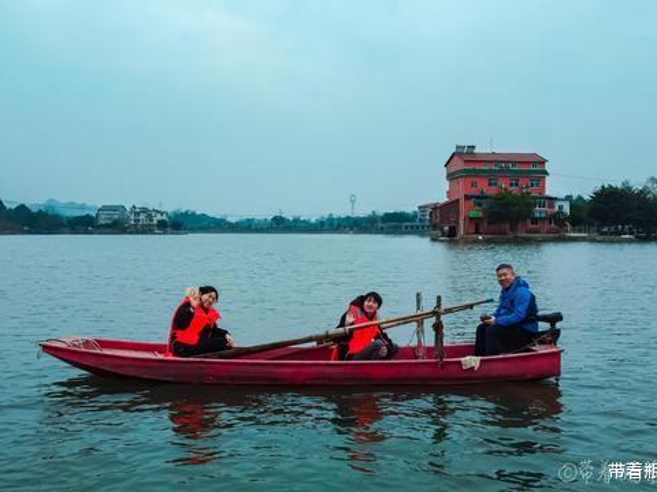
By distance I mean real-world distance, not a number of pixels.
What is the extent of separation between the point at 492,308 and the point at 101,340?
1531cm

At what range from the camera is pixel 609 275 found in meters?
38.7

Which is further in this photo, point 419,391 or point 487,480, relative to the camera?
point 419,391

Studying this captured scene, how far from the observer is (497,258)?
179 ft

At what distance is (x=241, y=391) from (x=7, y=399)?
4069mm

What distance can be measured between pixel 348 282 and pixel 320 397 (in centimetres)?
2517

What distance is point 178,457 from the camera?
931 cm

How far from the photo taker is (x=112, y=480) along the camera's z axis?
27.8ft

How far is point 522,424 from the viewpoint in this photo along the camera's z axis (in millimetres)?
10716

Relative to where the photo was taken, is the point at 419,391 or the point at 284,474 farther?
the point at 419,391

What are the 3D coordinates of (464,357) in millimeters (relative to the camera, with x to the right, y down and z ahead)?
(2468, 2024, 12860)

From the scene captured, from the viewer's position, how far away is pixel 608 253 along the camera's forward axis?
207 feet

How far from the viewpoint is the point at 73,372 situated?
559 inches

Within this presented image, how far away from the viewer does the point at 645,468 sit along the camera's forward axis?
29.0ft

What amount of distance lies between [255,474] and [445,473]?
2.34 metres

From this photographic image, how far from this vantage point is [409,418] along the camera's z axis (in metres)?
11.0

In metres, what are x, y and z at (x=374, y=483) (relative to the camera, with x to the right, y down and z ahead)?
(0.55, 2.83, 8.43)

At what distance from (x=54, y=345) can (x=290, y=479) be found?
6265 mm

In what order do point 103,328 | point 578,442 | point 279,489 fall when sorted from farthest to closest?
point 103,328 → point 578,442 → point 279,489

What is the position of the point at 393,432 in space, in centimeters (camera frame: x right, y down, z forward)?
(95, 273, 1035)

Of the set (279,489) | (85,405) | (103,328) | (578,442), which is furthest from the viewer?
(103,328)

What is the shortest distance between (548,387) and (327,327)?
9750 millimetres
